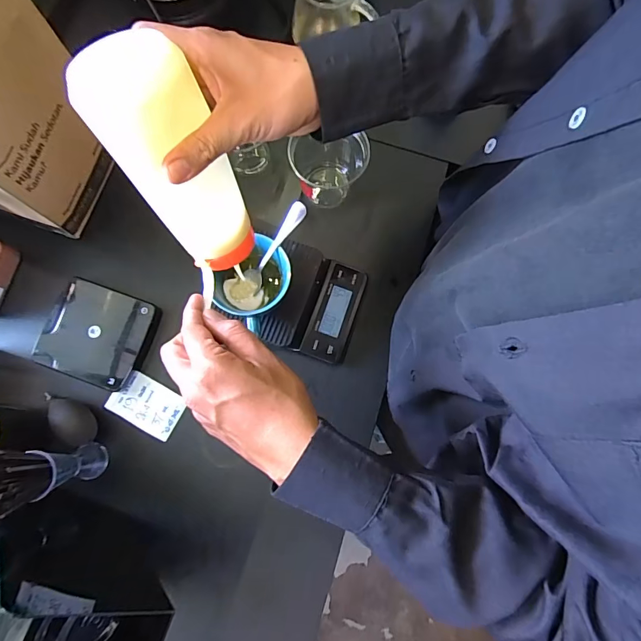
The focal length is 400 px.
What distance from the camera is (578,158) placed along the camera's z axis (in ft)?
0.773

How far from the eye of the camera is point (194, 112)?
268 mm

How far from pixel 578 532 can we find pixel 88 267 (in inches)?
22.69

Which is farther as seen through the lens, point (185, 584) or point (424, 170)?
point (424, 170)

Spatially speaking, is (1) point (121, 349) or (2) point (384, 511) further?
(1) point (121, 349)

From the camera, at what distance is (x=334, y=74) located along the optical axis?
26.7 cm

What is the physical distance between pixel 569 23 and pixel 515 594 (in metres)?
0.380

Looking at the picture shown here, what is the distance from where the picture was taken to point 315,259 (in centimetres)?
51.6

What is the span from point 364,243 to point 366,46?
28.5 centimetres

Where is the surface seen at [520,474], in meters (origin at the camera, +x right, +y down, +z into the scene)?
(0.129, 0.099, 0.260)

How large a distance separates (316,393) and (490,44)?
38.3 centimetres

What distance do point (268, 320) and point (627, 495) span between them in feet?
1.253

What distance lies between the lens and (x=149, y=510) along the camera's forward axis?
0.494 meters

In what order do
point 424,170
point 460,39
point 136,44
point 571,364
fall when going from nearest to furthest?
point 571,364
point 136,44
point 460,39
point 424,170

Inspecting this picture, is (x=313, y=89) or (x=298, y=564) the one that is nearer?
(x=313, y=89)

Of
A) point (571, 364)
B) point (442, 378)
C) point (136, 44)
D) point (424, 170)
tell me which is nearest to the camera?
point (571, 364)

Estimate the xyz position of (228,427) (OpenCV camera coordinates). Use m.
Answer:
(-0.065, 0.076, 0.286)

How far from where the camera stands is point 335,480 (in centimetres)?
26.7

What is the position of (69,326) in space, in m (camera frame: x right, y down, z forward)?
(-0.311, 0.007, 0.500)

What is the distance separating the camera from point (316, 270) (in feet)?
1.668

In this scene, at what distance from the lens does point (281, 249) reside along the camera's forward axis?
0.454 meters

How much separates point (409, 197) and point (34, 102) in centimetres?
44.4

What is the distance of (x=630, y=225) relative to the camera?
7.11 inches
